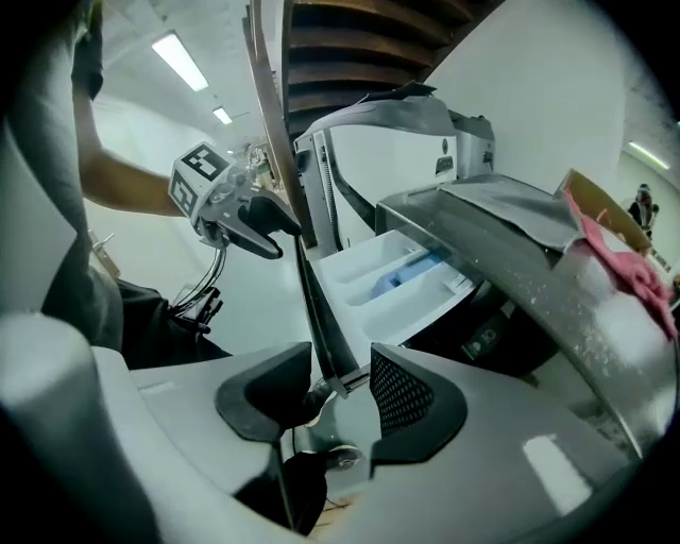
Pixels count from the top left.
Check if point (372,206) is closer to camera than point (323,184).
=> yes
Distance of point (411,162) relative to point (372,206)?
=> Around 19.2 centimeters.
Can you tell how far point (427,164) is from the camera?
=> That's 42.0 centimeters.
distance from camera to point (411,162)?
=> The camera is 40.6 centimeters from point (411,162).
Estimate the distance between the camera and point (199,217).
=> Looks like 17.0 centimeters.
